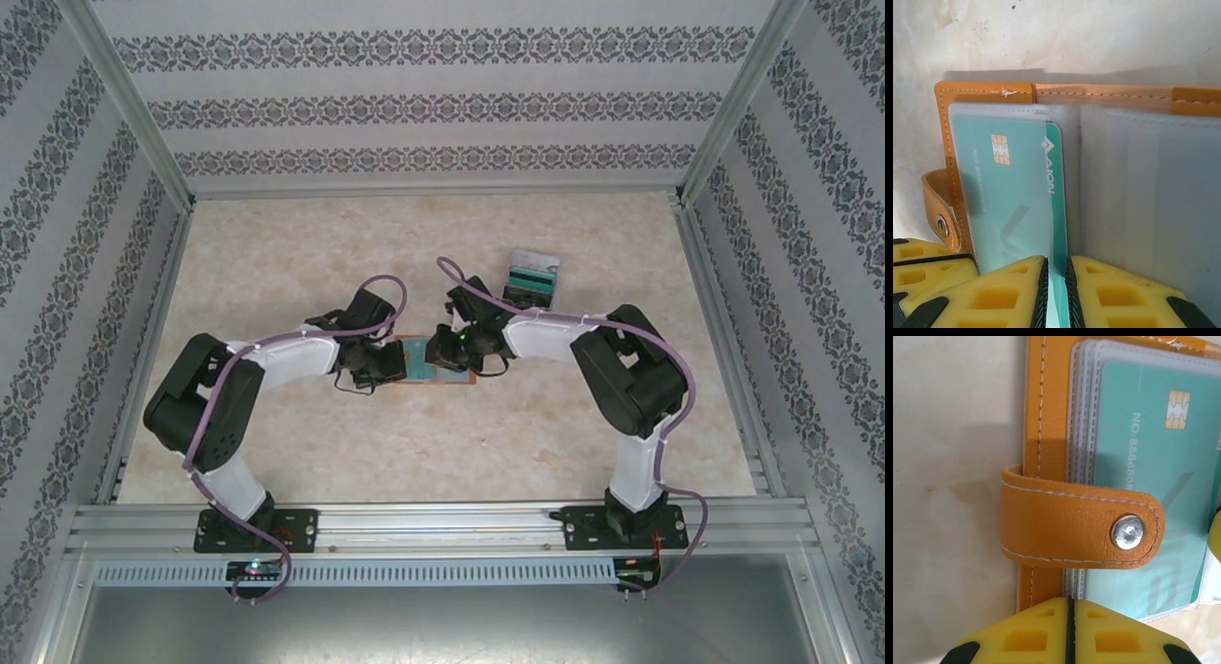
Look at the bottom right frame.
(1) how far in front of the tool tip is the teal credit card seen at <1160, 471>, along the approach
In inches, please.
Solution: 0.6in
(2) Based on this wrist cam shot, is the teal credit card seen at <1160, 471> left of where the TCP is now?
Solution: Nope
